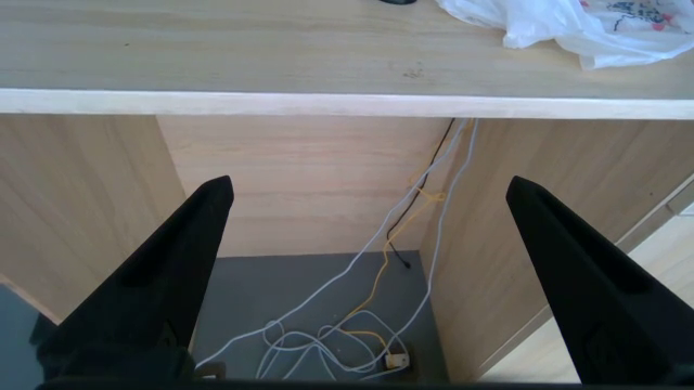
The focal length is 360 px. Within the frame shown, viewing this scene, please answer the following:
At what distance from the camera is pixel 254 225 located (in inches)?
43.91

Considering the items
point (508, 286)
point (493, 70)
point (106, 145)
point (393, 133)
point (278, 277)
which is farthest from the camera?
point (278, 277)

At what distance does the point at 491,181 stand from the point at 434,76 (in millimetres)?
553

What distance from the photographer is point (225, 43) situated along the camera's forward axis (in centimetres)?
29.3

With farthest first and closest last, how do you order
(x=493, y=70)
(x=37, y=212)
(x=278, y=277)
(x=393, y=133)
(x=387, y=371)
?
(x=278, y=277) → (x=387, y=371) → (x=393, y=133) → (x=37, y=212) → (x=493, y=70)

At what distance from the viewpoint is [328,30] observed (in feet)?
1.033

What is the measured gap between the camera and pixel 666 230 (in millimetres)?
417

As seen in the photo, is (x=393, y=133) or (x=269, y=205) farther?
(x=269, y=205)

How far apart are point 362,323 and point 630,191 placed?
0.814 m

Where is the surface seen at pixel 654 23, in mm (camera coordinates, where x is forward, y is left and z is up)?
(357, -318, 184)

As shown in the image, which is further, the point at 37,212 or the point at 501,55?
the point at 37,212

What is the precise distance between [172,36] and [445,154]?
73.6cm

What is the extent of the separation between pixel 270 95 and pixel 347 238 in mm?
956

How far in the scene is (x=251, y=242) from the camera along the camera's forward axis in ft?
3.866

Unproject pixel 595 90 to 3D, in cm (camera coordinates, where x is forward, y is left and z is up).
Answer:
(29.2, -21.2, 9.5)

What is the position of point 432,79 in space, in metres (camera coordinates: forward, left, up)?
(0.281, -0.072, 0.098)

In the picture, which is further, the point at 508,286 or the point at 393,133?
the point at 393,133

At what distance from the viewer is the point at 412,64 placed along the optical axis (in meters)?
0.292

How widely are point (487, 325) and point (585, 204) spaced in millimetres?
399

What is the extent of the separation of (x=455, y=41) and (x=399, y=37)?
5.2 cm

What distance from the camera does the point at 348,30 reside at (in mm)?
317

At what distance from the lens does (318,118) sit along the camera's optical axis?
0.835 metres

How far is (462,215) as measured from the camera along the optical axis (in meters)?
0.912
